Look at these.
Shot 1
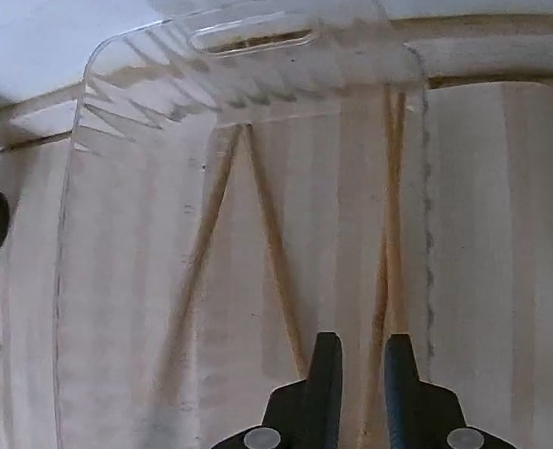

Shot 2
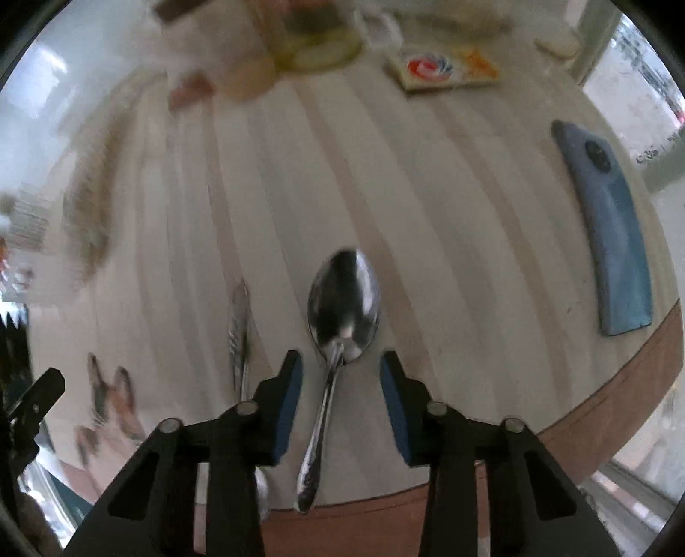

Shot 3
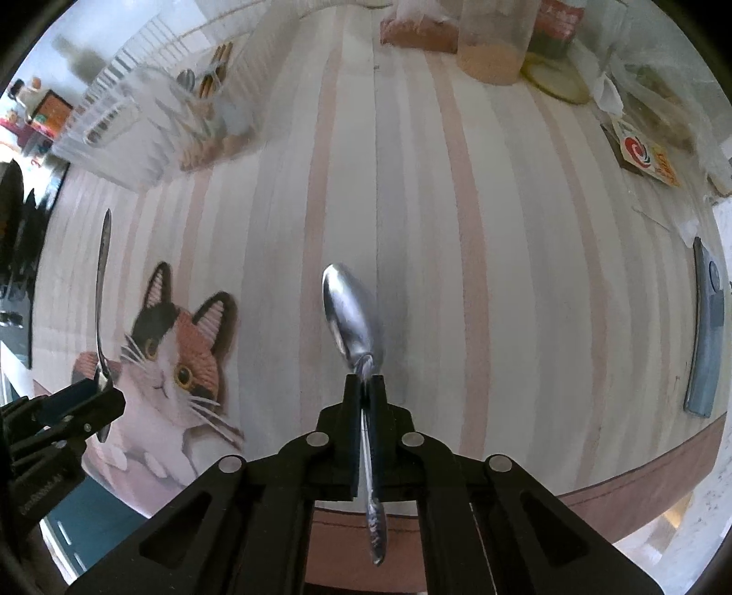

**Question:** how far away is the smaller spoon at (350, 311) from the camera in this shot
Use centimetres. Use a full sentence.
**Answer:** The camera's distance to the smaller spoon at (350, 311) comes out to 13.7 centimeters.

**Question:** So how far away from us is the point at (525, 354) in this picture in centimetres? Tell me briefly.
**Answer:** The depth of the point at (525, 354) is 13.8 centimeters.

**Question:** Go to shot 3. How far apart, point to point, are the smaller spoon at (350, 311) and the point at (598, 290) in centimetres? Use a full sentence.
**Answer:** Going straight from the smaller spoon at (350, 311) to the point at (598, 290) covers 15.6 centimeters.

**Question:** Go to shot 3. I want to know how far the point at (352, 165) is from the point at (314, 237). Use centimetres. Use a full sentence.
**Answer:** The point at (352, 165) and the point at (314, 237) sit about 5.4 centimeters from each other.

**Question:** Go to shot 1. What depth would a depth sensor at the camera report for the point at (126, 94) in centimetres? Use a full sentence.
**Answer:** From the lens, the point at (126, 94) is about 30.9 centimeters away.

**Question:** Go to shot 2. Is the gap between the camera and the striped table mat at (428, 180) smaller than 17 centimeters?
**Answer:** Yes

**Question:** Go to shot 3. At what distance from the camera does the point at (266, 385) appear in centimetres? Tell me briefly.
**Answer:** The depth of the point at (266, 385) is 15.5 centimeters.

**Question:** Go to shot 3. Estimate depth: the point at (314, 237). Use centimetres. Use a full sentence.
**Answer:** As far as I can tell, the point at (314, 237) is 15.9 centimeters from the camera.

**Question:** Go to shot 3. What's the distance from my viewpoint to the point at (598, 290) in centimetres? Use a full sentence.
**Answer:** From the lens, the point at (598, 290) is about 13.4 centimeters away.

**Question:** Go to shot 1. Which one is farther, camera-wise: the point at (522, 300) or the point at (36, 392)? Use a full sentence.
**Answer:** Checking the point at (522, 300) against the point at (36, 392), the farther from the camera turns out to be the point at (36, 392).

